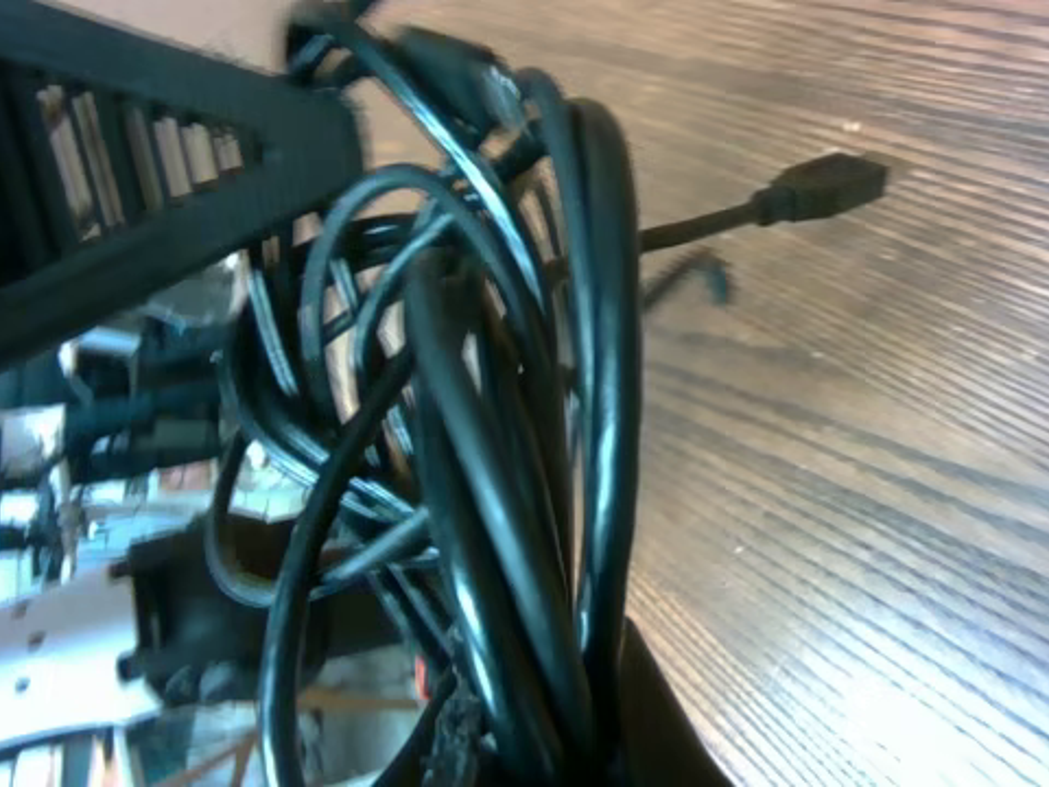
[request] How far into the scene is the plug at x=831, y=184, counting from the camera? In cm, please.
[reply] 24.5
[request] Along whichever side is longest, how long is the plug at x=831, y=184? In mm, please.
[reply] 47
